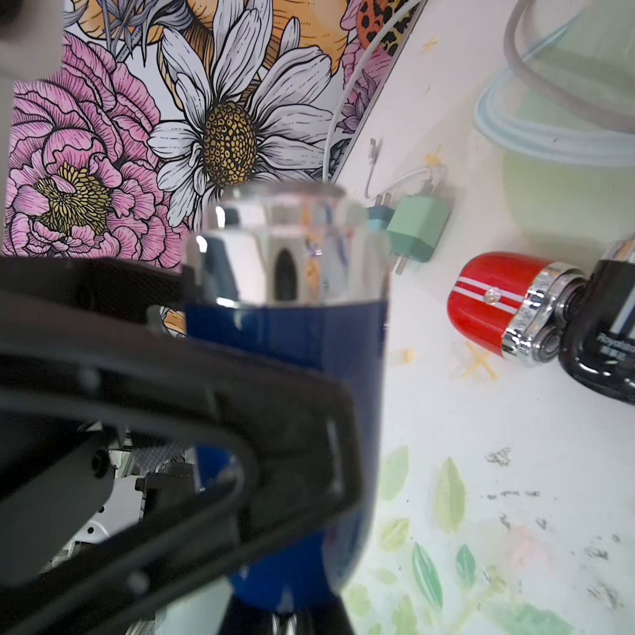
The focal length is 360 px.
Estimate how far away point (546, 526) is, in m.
0.193
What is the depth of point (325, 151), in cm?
49.6
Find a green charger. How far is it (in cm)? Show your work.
Position in the image: (421, 212)
Edges: (396, 271), (429, 195)
Apparent span = sqrt((429 - 396)^2 + (271 - 195)^2) = 83 px
Actual span ≈ 6.9 cm
Depth = focal length * actual span / apparent span = 360 * 6.9 / 83 = 29.9 cm
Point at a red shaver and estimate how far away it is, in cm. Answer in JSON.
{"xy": [516, 294], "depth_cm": 20.1}
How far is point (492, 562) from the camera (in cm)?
21.3
